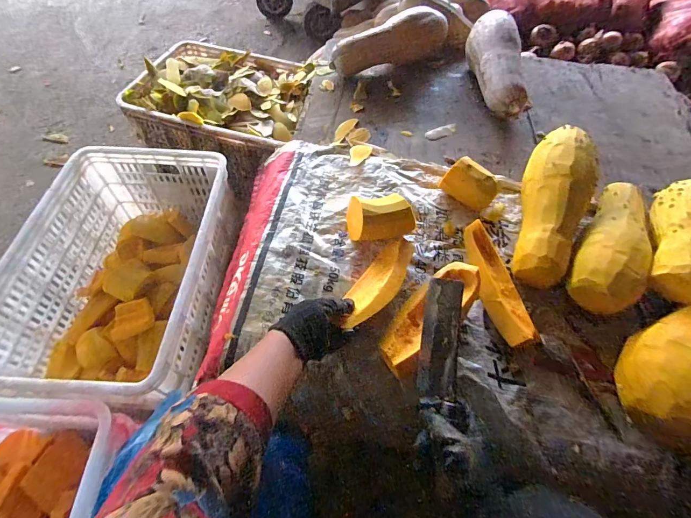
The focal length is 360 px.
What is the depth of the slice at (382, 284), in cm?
57.8
